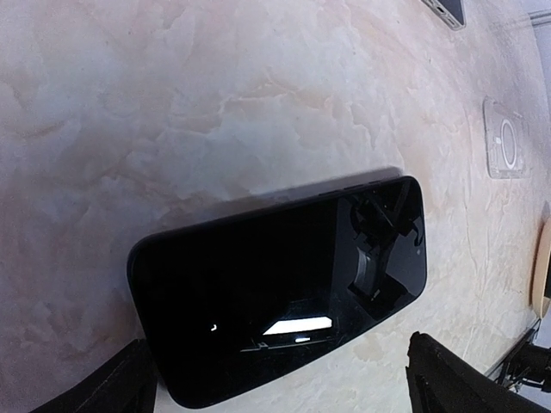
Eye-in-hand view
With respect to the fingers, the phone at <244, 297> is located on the left.
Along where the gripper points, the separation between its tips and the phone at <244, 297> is 2 centimeters.
